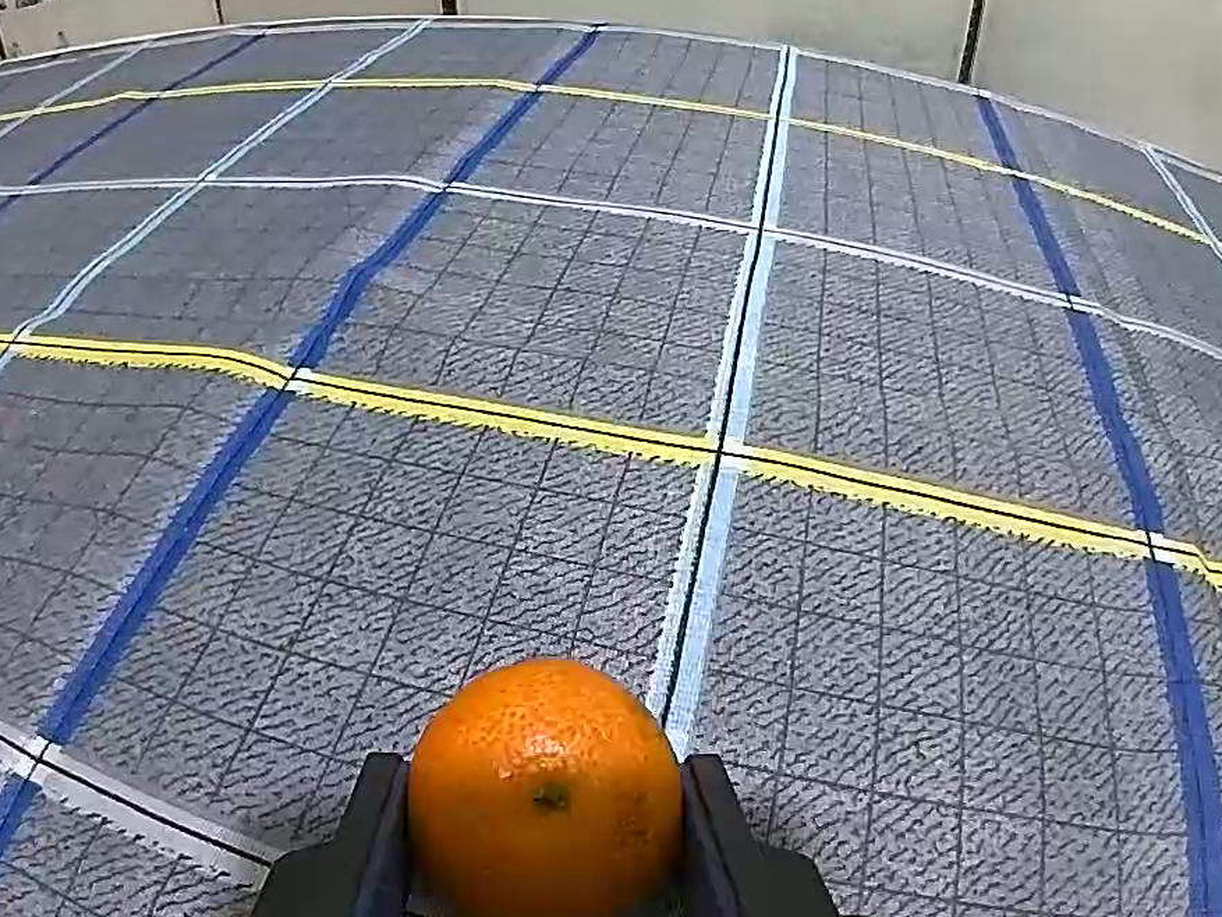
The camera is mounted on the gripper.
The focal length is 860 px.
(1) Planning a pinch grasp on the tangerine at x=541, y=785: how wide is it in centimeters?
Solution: 3.6 cm.
